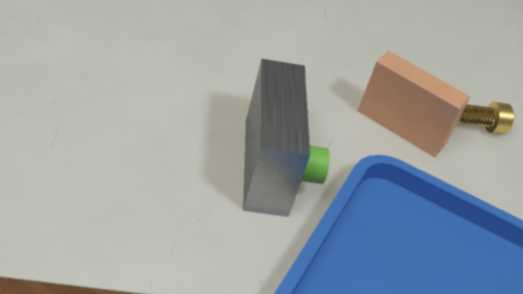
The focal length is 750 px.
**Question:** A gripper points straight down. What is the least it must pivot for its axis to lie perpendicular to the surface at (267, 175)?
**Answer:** roughly 90°

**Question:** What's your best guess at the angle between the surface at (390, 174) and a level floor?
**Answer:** roughly 89°

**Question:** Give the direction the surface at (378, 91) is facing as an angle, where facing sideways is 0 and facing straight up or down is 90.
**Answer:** roughly 0°

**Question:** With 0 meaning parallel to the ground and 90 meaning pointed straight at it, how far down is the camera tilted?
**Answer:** roughly 43°

